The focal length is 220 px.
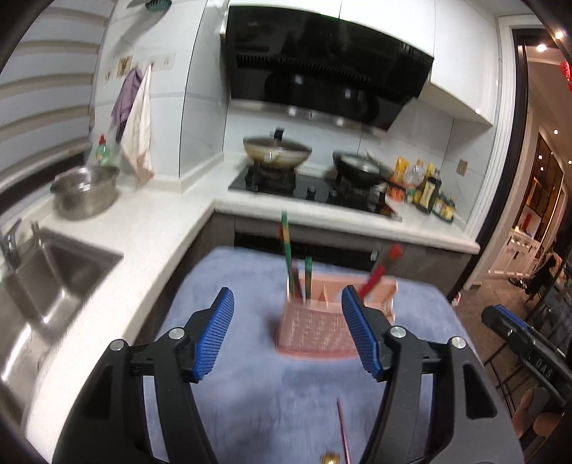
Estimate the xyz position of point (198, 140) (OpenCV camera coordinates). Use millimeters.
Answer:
(-363, -377, 808)

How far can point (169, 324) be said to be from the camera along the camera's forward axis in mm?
352

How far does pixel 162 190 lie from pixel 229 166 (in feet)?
1.620

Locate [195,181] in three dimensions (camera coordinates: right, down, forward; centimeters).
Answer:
(-37.6, -20.8, 84.4)

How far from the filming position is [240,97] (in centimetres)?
99.2

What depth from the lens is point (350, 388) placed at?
28.7cm

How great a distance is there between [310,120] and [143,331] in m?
1.223

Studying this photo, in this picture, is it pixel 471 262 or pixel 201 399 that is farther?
pixel 471 262

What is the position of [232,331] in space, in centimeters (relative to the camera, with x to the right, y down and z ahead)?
(-9.9, 18.3, 36.7)

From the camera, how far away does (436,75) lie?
2.033ft

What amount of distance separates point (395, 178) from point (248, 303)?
1211 mm

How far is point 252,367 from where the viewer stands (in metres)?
0.308

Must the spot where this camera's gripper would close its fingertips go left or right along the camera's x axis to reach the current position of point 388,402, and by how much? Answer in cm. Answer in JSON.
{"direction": "right", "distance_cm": 2.9}

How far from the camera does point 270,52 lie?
691 mm

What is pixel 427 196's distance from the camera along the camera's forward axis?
104.1cm

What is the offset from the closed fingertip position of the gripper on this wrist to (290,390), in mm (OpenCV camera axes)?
(7, 216, 150)

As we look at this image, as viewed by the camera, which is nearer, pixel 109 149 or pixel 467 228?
pixel 109 149

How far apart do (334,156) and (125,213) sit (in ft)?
2.973

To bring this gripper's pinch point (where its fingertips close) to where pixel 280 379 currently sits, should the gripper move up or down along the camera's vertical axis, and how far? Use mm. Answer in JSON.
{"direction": "down", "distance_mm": 203}

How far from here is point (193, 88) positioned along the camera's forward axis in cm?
60.6

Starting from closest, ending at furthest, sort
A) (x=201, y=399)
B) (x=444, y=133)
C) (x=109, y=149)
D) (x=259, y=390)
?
1. (x=201, y=399)
2. (x=259, y=390)
3. (x=109, y=149)
4. (x=444, y=133)

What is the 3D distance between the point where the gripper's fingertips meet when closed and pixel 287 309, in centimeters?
17.8

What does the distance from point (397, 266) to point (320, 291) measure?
71.7cm

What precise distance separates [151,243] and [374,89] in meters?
1.104

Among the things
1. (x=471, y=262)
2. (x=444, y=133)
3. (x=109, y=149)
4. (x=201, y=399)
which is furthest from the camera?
(x=444, y=133)

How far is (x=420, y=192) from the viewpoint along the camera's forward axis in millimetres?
1101
